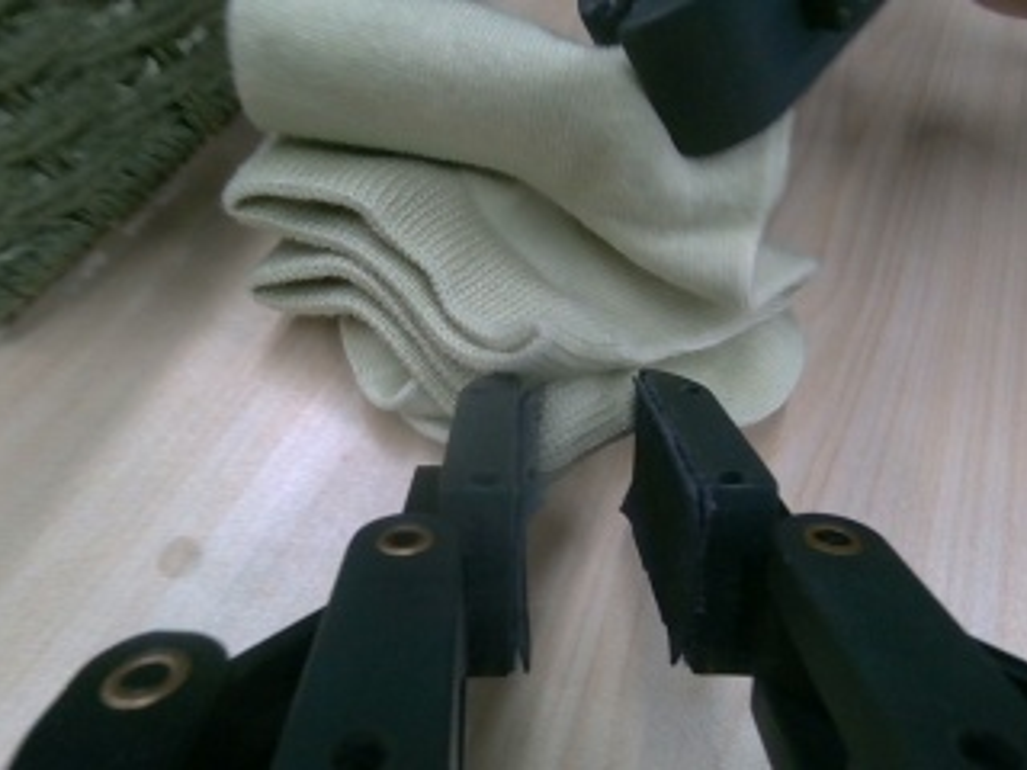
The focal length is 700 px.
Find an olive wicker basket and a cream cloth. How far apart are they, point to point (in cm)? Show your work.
Olive wicker basket: at (24, 110), depth ≈ 10.6 cm
Cream cloth: at (511, 239), depth ≈ 9.6 cm
Difference in the image plane ≈ 7.8 cm
Depth difference = 10.6 − 9.6 = 1.0 cm
Distance = √(difference in the image plane² + depth difference²) = √(7.8² + 1.0²) = 7.9 cm
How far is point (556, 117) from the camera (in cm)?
7.9
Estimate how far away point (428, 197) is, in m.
0.093
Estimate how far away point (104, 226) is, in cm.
12.9
